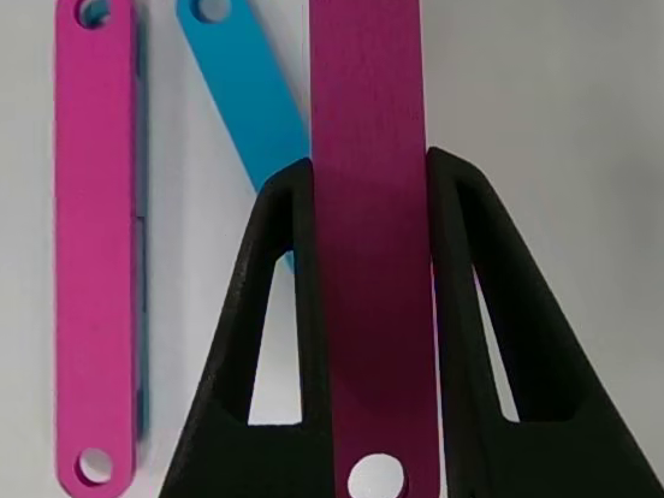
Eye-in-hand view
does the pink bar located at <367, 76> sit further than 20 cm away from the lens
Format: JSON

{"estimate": false}

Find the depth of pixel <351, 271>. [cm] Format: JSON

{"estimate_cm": 12.6}

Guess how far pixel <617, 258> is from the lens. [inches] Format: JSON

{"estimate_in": 7.5}

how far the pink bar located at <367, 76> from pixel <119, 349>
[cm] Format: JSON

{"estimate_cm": 10.0}

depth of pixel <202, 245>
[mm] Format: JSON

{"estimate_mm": 199}

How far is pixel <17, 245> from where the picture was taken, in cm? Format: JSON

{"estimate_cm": 20.3}

